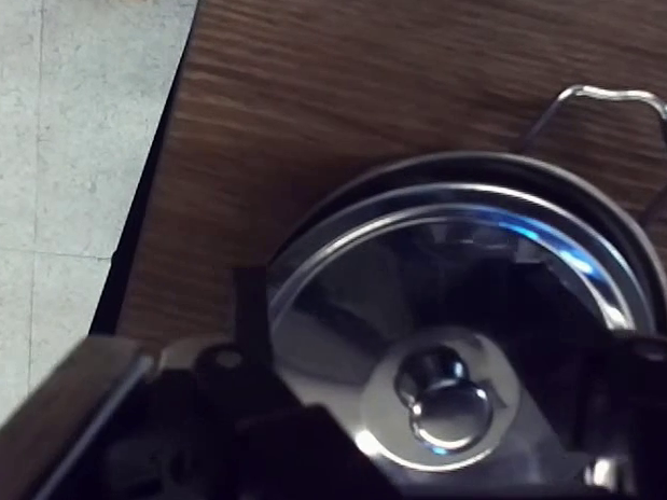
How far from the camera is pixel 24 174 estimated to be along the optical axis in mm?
911

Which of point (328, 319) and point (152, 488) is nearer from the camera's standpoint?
point (152, 488)

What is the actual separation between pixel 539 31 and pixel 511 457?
0.319 feet

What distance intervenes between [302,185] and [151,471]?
9.4cm

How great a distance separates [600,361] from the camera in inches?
5.70

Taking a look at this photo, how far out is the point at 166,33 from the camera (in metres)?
0.880

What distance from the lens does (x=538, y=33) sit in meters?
0.189

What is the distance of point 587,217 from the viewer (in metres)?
0.173

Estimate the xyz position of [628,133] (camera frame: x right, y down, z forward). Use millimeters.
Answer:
(71, -28, 196)

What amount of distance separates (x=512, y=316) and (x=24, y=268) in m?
0.878

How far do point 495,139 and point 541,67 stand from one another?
0.065 ft

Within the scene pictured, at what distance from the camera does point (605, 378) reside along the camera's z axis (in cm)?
14.2

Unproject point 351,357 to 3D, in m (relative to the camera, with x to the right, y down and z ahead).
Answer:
(0.004, 0.023, 0.168)

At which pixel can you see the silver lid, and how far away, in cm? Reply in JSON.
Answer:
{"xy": [428, 313], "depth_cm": 16.8}

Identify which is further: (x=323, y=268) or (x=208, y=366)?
(x=323, y=268)

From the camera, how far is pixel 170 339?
0.672 feet

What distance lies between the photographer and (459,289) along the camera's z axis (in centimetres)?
16.9

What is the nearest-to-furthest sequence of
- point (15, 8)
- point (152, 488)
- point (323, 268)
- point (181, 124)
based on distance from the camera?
point (152, 488), point (323, 268), point (181, 124), point (15, 8)

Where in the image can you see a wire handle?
[616, 95]
